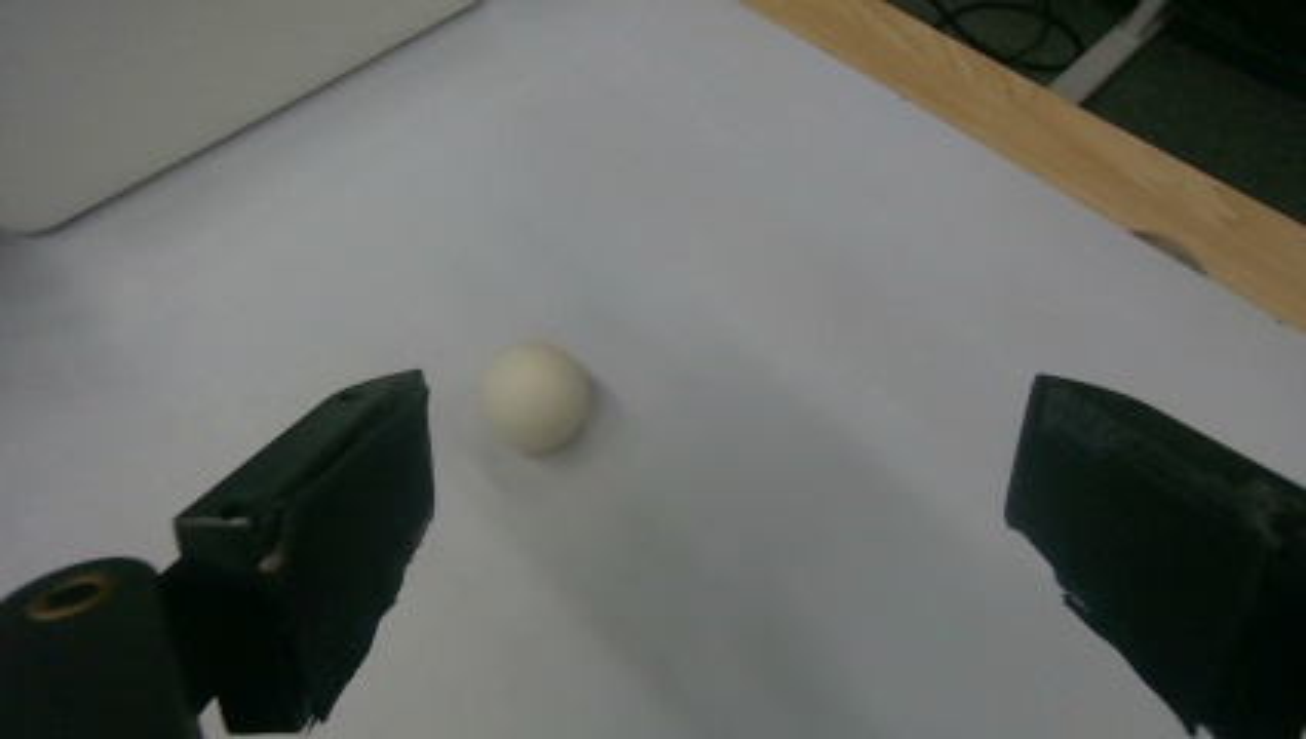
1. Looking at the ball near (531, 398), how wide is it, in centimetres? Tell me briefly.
Edge to edge, the ball near (531, 398) spans 3.9 centimetres.
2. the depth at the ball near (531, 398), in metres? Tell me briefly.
Along the camera's viewing axis, the ball near (531, 398) is 0.227 metres out.
